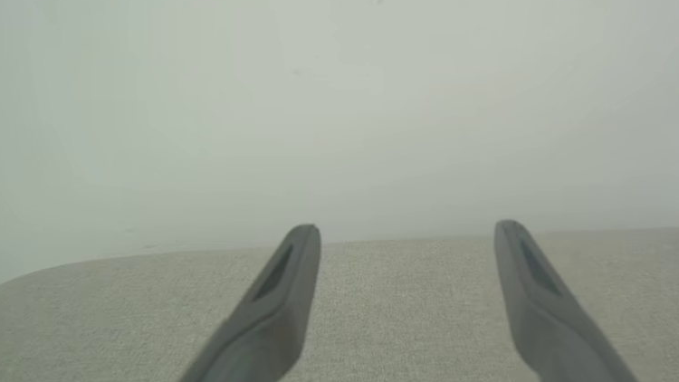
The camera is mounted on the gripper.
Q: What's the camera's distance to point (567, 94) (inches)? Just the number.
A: 24
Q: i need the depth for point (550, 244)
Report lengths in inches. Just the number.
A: 18
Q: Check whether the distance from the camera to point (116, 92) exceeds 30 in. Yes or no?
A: no
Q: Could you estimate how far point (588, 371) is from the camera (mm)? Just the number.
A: 58
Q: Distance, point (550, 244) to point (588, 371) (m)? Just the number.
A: 0.44
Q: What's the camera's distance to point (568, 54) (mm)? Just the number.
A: 579
